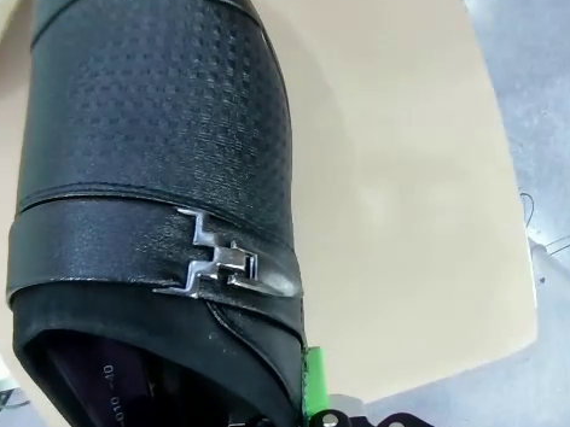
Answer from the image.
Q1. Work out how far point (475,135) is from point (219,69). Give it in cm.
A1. 28.2 cm

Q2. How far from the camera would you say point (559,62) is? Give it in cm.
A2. 109.6 cm

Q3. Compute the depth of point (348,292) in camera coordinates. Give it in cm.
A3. 38.1 cm

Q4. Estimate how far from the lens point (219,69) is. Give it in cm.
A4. 11.4 cm

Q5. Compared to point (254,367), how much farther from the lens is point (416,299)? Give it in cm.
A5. 28.2 cm

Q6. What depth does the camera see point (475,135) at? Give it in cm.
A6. 33.4 cm

